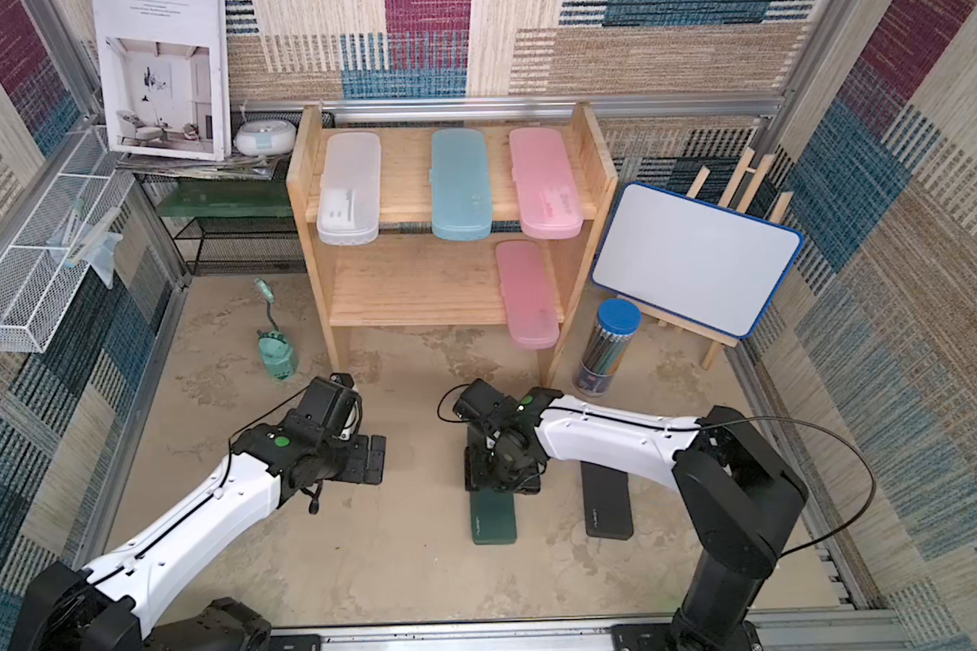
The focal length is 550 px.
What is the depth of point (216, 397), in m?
1.03
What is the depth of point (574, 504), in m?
0.90
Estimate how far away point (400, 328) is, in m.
1.12
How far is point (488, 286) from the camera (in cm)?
90.6
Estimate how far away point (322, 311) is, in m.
0.84
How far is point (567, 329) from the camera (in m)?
0.89
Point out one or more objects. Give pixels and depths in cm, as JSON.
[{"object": "white translucent pencil case", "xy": [350, 187], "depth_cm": 70.2}, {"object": "wooden two-tier shelf", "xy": [434, 227], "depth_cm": 66.2}, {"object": "whiteboard on wooden easel", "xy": [644, 259], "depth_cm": 96.7}]
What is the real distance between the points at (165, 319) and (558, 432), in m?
0.94
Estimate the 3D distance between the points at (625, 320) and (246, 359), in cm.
70.3
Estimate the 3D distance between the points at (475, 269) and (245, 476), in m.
0.53
